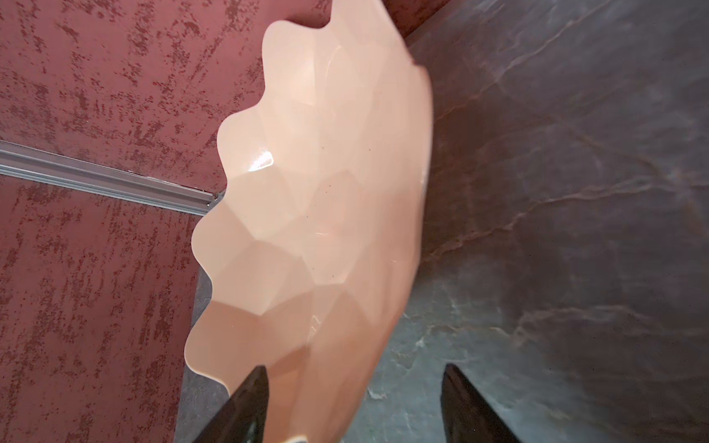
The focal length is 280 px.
Prompt: I want to know how far the spot at 46,254 is from the camera.
a: 25.9 cm b: 40.4 cm
Response: b

Prompt: How much more distant from the viewpoint is the spot at 241,126 than the spot at 207,426?
a: 2.8 cm b: 5.2 cm c: 9.6 cm d: 18.0 cm
Response: d

Prompt: Calculate the distance from the spot at 207,426 to the spot at 574,138.
a: 15.3 cm b: 72.8 cm c: 158.7 cm d: 33.4 cm
Response: a

Prompt: Tell me the distance between the camera and the spot at 275,281.
a: 9.3 cm b: 5.8 cm c: 23.9 cm d: 14.9 cm
Response: c

Prompt: The spot at 46,254 to the spot at 61,308, how far?
a: 12.4 cm b: 20.1 cm c: 4.7 cm d: 7.7 cm
Response: d

Prompt: Find out if the spot at 574,138 is farther than 20 cm from the camera
a: No b: Yes
Response: a

Prompt: I want to know how far the spot at 61,308 is from the camera.
a: 40.3 cm b: 20.7 cm c: 78.5 cm d: 10.6 cm
Response: a

Prompt: Estimate the camera's range to the spot at 204,405.
a: 102.0 cm b: 60.4 cm c: 35.8 cm
Response: c

